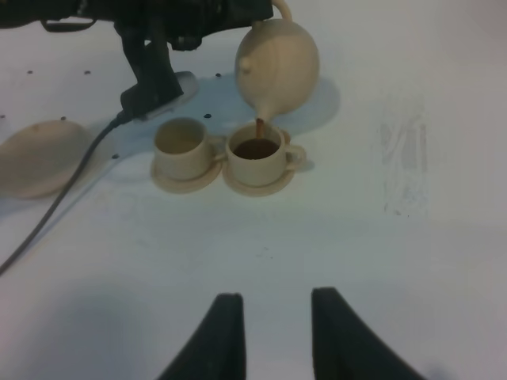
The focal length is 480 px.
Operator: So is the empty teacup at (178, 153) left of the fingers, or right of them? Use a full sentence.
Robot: In the photo, the empty teacup at (178, 153) is found to the left of the gripper.
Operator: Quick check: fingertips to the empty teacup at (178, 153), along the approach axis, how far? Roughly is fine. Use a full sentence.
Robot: Ignoring sideways offset, the empty teacup at (178, 153) is ahead of the fingertips along the gripper's axis by 32 cm.
